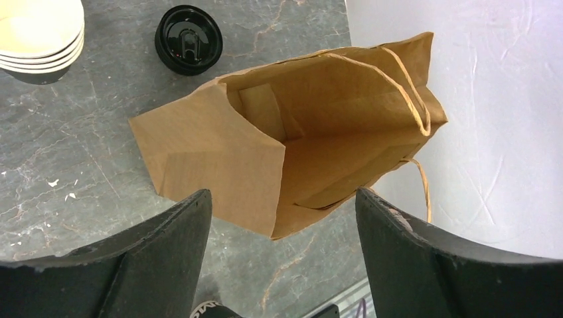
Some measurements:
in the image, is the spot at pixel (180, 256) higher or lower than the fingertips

lower

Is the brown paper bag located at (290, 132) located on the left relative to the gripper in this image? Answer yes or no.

no

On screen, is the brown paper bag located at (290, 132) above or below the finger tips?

above

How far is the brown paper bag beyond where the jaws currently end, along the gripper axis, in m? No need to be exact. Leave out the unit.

0.27

